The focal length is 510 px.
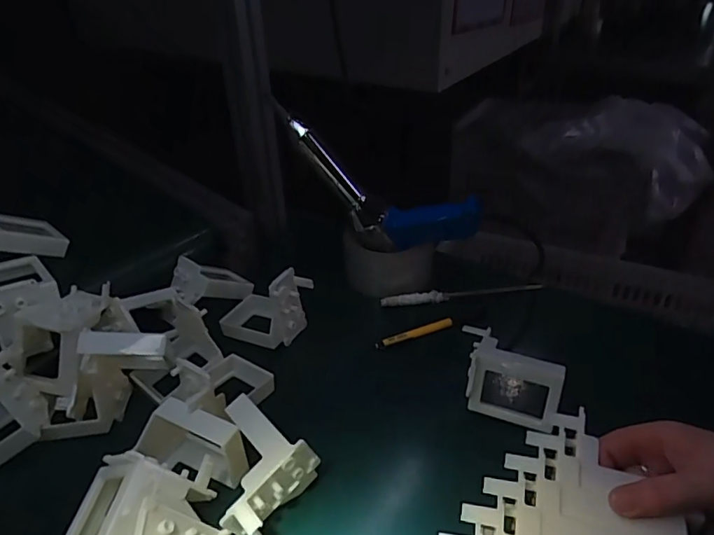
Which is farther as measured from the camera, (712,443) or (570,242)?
(570,242)

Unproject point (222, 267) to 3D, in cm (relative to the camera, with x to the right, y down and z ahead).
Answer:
(-16.3, 0.0, 61.6)

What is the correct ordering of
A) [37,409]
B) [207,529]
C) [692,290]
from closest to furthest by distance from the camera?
[207,529] → [37,409] → [692,290]

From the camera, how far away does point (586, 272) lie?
0.921 m

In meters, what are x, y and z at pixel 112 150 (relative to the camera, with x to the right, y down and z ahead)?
(-0.339, -0.163, 0.704)

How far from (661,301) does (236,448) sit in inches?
31.02

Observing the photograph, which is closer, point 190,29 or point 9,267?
point 9,267

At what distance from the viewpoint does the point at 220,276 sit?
614 mm

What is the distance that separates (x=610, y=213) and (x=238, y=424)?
1235mm

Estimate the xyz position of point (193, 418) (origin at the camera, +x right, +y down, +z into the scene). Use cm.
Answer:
(-12.6, 11.6, 39.2)

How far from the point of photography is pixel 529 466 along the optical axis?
34.9cm

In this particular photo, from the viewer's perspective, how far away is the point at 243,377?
496mm

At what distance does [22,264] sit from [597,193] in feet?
4.194

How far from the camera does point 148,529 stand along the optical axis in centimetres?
32.2

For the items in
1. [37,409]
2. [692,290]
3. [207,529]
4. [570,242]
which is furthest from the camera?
[570,242]

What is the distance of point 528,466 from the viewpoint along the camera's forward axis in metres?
0.349

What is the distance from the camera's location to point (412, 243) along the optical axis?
57.1 centimetres

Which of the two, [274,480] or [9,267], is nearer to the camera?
[274,480]

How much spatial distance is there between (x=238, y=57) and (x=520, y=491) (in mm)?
531

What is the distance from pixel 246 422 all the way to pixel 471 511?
17.5cm

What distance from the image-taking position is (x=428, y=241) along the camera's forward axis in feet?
1.860

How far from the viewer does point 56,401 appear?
0.457m
